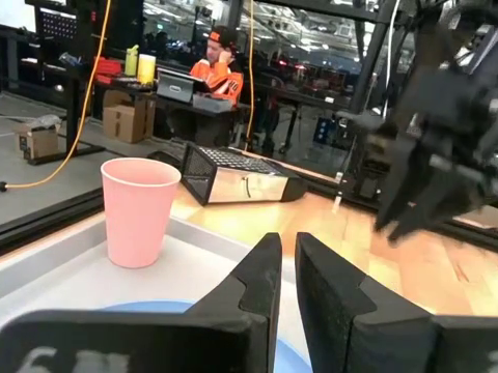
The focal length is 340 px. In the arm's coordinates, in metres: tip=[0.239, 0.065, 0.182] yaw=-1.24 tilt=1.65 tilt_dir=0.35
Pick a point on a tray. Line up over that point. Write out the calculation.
Tray: pixel (60, 275)
Where the gripper would land: below the picture
Error right in the picture ≈ -0.171 m
Error up in the picture ≈ 0.197 m
Picture right, in the arm's axes = (cos(yaw), sin(yaw)) = (cos(-1.24), sin(-1.24)) = (0.325, -0.946)
Picture up, in the arm's axes = (-sin(yaw), cos(yaw)) = (0.946, 0.325)
Move = error right × picture right + error up × picture up = -0.171 × (0.325, -0.946) + 0.197 × (0.946, 0.325) = (0.131, 0.226) m
Target = tip + move = (0.239, 0.065) + (0.131, 0.226) = (0.370, 0.291) m
Length of the move = √(0.131² + 0.226²) = 0.261 m
Already lined up (within 0.02 m)? 0.261 ≥ 0.02, so no
